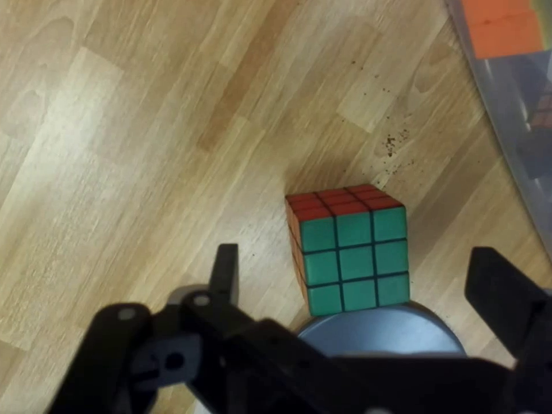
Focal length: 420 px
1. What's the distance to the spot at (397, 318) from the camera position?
Approximately 0.283 m
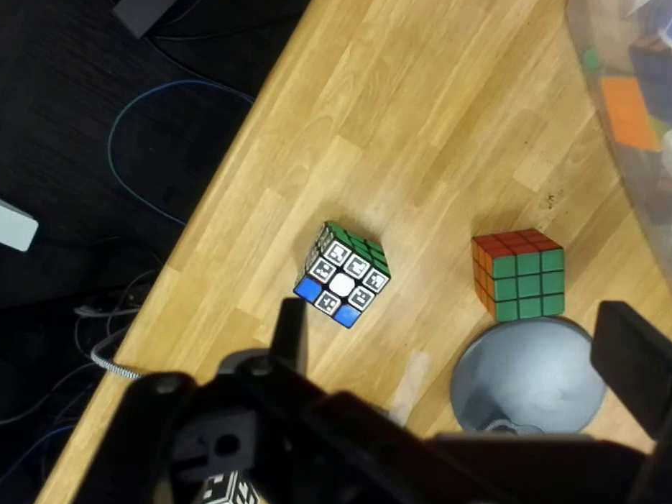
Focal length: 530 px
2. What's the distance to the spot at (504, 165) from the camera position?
Approximately 0.428 m
